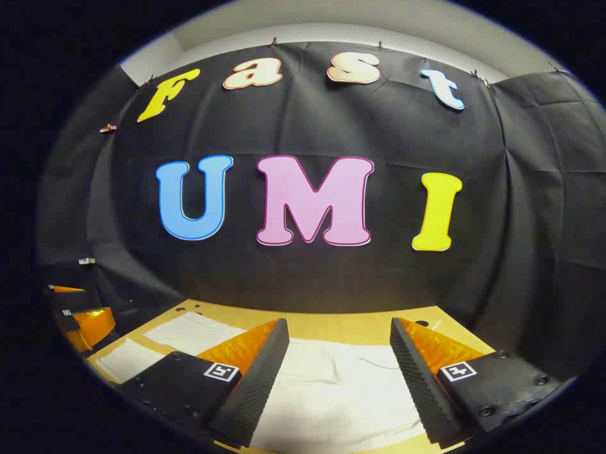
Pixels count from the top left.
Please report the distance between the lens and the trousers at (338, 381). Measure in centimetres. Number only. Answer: 33
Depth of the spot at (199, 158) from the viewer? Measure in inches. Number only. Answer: 24
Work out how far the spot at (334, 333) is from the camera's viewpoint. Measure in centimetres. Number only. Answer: 57
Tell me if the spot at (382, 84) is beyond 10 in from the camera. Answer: yes
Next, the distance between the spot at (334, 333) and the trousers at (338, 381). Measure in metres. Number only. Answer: 0.24
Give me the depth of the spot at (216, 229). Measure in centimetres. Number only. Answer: 64
